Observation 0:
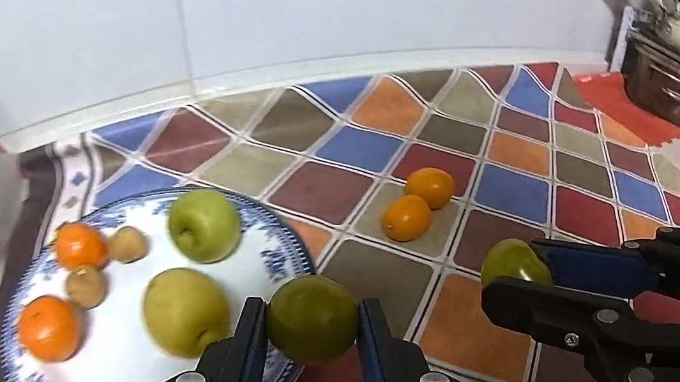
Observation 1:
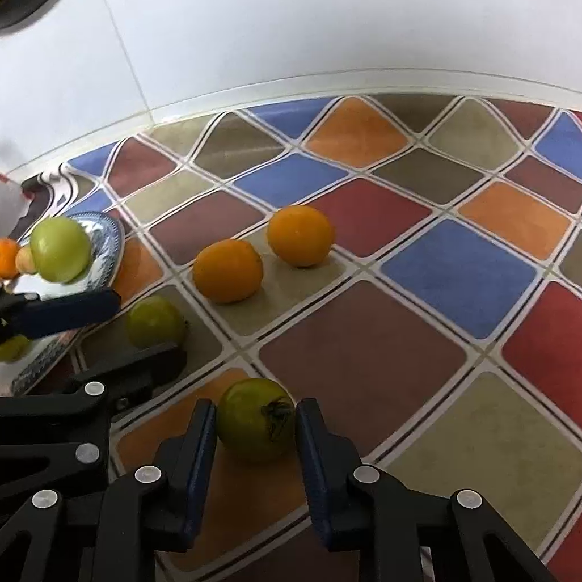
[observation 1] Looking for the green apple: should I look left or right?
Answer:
left
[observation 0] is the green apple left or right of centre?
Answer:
left
